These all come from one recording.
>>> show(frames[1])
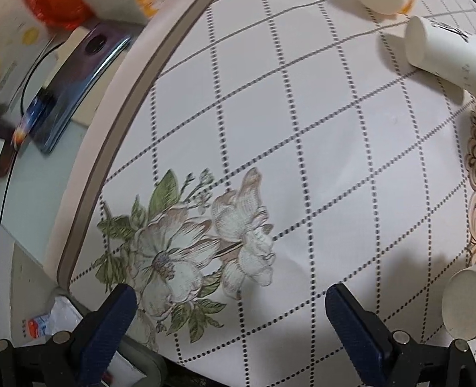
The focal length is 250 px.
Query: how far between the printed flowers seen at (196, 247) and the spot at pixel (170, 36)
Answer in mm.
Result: 203
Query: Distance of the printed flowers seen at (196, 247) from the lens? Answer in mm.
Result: 185
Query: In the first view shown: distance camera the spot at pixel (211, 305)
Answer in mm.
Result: 180
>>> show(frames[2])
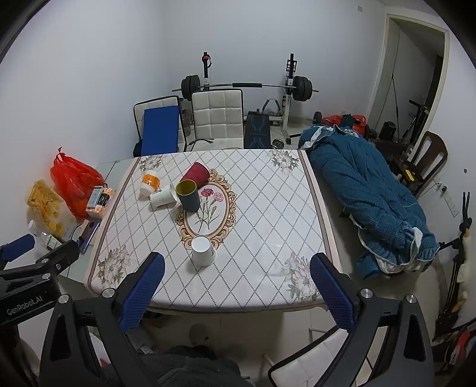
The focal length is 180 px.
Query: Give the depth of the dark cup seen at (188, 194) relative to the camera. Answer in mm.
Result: 572
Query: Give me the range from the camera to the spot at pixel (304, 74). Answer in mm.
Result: 1895
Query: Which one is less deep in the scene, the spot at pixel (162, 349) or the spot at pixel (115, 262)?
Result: spot at pixel (115, 262)
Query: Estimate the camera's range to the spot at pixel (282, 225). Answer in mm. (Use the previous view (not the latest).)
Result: 180
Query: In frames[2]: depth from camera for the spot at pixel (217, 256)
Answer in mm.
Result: 552
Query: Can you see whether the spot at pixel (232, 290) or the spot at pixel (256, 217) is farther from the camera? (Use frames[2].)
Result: spot at pixel (256, 217)
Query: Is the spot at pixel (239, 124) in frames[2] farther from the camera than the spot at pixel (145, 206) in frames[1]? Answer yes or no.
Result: yes
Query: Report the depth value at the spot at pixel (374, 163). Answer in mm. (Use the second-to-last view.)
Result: 176
